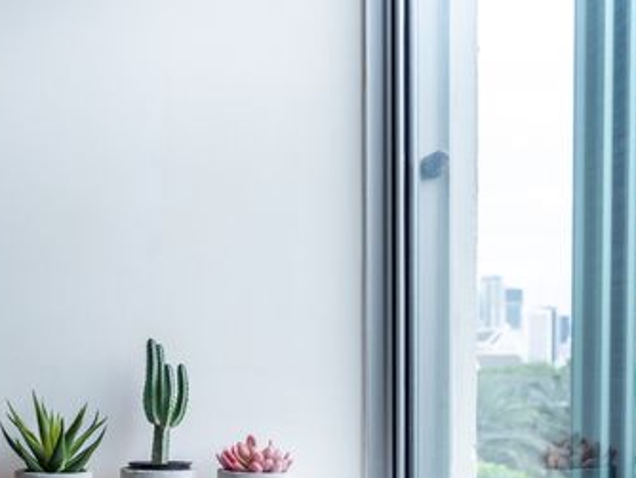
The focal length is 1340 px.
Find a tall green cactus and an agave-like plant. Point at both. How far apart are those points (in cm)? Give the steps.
Tall green cactus: at (162, 398), depth ≈ 142.4 cm
Agave-like plant: at (54, 438), depth ≈ 141.7 cm
Offset across the image ≈ 12.2 cm
Depth offset = 142.4 − 141.7 = 0.7 cm
Total distance = √(offset across the image² + depth offset²) = √(12.2² + 0.7²) = 12.2 cm
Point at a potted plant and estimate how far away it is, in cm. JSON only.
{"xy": [160, 475], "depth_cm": 140.2}
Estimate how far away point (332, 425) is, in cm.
148.9
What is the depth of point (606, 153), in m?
0.972
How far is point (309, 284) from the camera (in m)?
1.495
